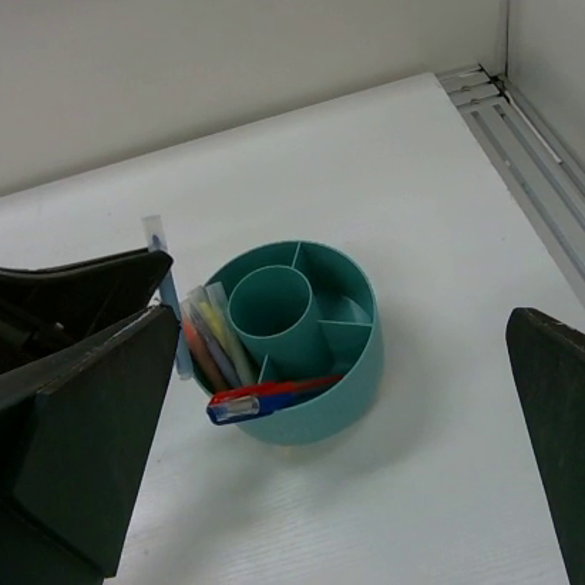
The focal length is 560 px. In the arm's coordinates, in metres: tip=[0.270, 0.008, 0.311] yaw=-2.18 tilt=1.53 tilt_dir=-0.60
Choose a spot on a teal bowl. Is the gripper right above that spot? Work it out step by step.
Teal bowl: pixel (346, 385)
Where the gripper would land: (413, 548)
Error right in the image ≈ -0.034 m
Error up in the image ≈ 0.087 m
Image right, in the arm's axes = (cos(yaw), sin(yaw)) = (cos(-2.18), sin(-2.18)) = (-0.572, -0.820)
Image up, in the arm's axes = (-sin(yaw), cos(yaw)) = (0.820, -0.572)
Move = error right × image right + error up × image up = -0.034 × (-0.572, -0.820) + 0.087 × (0.820, -0.572) = (0.091, -0.022) m
Goal = tip + move = (0.270, 0.008) + (0.091, -0.022) = (0.361, -0.014) m
Length of the move = √(0.091² + (-0.022)²) = 0.094 m
Lined up (within 0.02 m)? 0.094 ≥ 0.02, so no
